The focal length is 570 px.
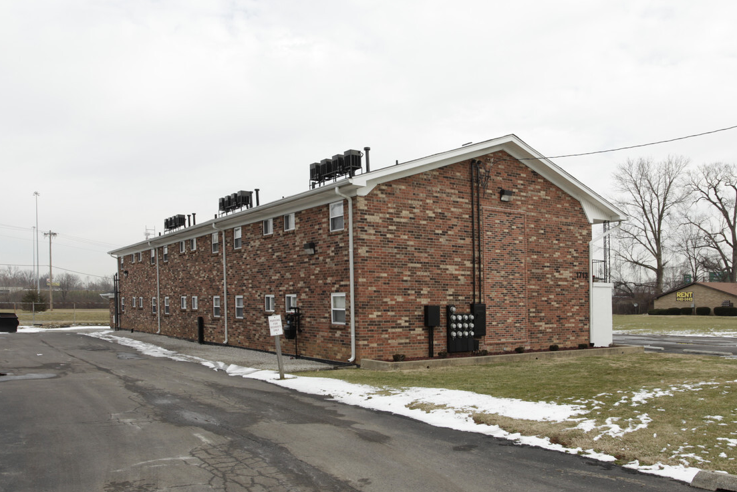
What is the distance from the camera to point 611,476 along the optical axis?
5919 mm

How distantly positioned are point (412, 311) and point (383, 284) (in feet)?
3.99

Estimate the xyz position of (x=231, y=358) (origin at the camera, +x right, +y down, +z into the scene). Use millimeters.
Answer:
(-4373, 3599, 18094)

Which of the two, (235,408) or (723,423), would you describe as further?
(235,408)

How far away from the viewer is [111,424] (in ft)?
28.3

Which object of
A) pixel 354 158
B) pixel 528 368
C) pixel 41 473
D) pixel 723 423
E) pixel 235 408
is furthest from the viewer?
pixel 354 158

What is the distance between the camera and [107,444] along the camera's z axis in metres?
7.41

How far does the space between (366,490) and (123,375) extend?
10.8 metres

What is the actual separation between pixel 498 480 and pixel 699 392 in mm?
5731

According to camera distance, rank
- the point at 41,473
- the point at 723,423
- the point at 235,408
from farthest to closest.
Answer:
the point at 235,408
the point at 723,423
the point at 41,473

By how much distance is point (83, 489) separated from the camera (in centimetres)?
564

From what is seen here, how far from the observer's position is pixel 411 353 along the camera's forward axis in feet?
51.8

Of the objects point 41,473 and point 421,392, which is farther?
point 421,392

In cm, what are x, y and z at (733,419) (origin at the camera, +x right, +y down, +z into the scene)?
(494, 235, 761)

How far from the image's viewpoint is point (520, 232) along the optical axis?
18.3 metres

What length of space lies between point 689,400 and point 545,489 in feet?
15.7

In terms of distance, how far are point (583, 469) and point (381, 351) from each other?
9428 mm

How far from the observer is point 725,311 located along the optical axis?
54530 millimetres

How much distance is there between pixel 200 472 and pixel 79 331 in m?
34.5

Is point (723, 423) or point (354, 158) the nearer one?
point (723, 423)

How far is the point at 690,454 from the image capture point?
248 inches

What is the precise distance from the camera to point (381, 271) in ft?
50.8

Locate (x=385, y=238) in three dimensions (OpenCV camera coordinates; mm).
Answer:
(462, -209, 15625)
